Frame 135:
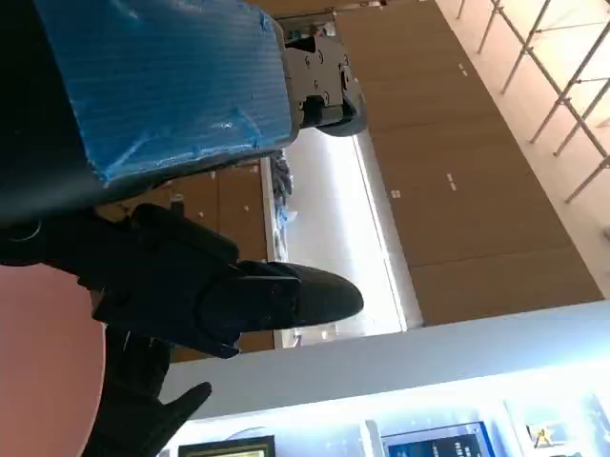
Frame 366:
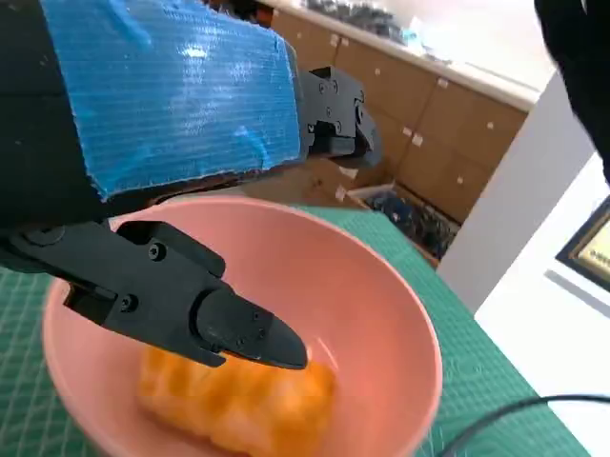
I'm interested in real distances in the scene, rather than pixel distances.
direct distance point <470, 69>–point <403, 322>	1.8 metres
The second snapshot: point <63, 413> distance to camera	0.2 metres
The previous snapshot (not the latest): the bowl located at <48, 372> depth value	0.3 metres
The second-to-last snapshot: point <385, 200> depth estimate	2.1 metres
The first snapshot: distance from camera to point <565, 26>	2.7 metres
